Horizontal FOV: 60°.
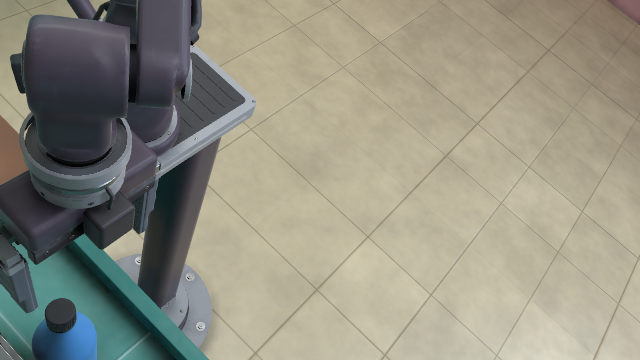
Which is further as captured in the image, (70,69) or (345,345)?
(345,345)

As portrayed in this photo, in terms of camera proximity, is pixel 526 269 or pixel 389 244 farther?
pixel 526 269

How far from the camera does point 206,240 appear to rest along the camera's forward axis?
1.80 m

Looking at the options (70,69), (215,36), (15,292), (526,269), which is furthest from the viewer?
(215,36)

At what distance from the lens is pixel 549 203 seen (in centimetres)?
241.1

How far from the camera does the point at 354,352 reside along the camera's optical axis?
1752mm

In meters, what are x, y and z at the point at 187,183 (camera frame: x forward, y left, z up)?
(0.984, 0.235, -0.006)

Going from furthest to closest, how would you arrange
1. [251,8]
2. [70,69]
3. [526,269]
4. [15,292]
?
1. [251,8]
2. [526,269]
3. [15,292]
4. [70,69]

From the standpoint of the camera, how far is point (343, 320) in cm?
180.0

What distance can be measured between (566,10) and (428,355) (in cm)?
253.7

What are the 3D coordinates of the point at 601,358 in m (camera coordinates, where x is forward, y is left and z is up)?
(2.045, -1.038, -0.658)

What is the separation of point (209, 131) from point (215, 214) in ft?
3.56

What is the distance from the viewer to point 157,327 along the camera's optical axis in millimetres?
708

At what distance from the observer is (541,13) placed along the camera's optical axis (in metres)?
3.29

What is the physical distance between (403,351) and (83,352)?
1.37m

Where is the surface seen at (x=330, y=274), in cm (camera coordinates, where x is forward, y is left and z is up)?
(187.7, -3.6, -32.0)

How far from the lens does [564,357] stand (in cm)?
199.5

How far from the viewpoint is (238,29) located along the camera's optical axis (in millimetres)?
2389

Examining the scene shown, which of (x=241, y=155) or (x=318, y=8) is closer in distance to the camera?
(x=241, y=155)

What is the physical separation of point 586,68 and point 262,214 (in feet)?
7.22

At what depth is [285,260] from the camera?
1.85 m

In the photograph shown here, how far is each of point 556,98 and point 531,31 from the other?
0.51 m

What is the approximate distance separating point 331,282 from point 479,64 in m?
1.53
